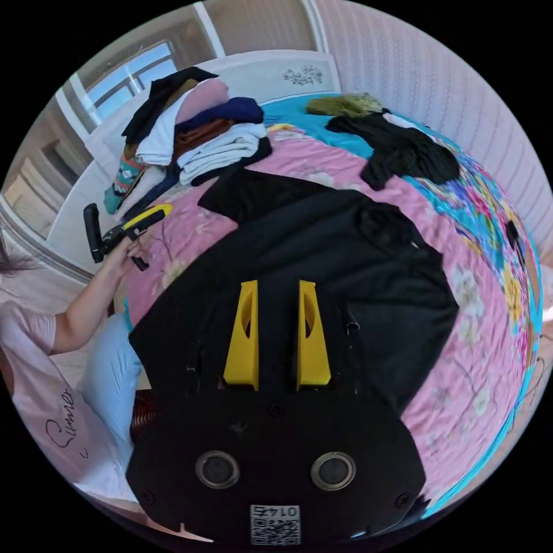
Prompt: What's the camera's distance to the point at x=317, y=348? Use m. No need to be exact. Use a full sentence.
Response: The point at x=317, y=348 sits 0.07 m from the camera.

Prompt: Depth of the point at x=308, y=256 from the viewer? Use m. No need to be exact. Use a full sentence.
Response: By my estimate, the point at x=308, y=256 is 0.29 m from the camera.

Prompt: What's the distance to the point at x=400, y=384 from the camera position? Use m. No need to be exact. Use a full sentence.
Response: The range from the camera to the point at x=400, y=384 is 0.19 m.

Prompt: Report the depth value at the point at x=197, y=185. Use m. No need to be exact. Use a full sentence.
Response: The camera's distance to the point at x=197, y=185 comes out to 0.47 m.

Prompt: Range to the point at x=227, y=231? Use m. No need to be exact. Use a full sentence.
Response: Along the camera's viewing axis, the point at x=227, y=231 is 0.36 m out.

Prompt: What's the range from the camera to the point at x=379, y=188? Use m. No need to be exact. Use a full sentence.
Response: In camera coordinates, the point at x=379, y=188 has a depth of 0.33 m.

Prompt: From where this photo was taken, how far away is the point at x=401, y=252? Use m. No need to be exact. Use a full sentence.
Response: The depth at the point at x=401, y=252 is 0.25 m.

